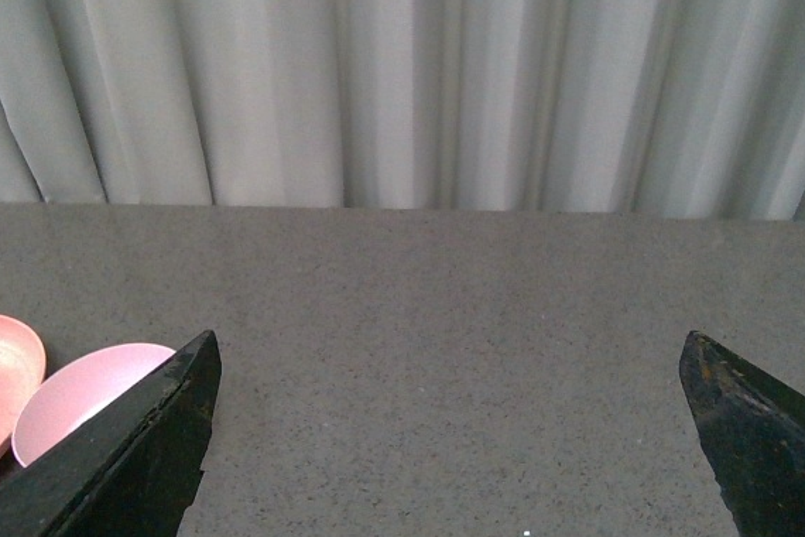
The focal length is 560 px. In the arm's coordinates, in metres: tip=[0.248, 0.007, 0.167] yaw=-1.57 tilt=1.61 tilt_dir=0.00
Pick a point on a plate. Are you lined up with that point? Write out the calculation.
Plate: pixel (102, 375)
Where the gripper would land, going straight down: below the picture
Offset right in the picture ≈ -0.247 m
Offset up in the picture ≈ 0.257 m
Picture right, in the arm's axes = (cos(yaw), sin(yaw)) = (cos(-1.57), sin(-1.57)) = (0.001, -1.000)
Picture up, in the arm's axes = (-sin(yaw), cos(yaw)) = (1.000, 0.001)
Move = offset right * picture right + offset up * picture up = -0.247 * (0.001, -1.000) + 0.257 * (1.000, 0.001) = (0.257, 0.247) m
Target = tip + move = (0.248, 0.007) + (0.257, 0.247) = (0.505, 0.254) m
Length of the move = sqrt(0.257^2 + 0.247^2) = 0.356 m
Lined up (within 0.02 m)? 0.356 >= 0.02, so no
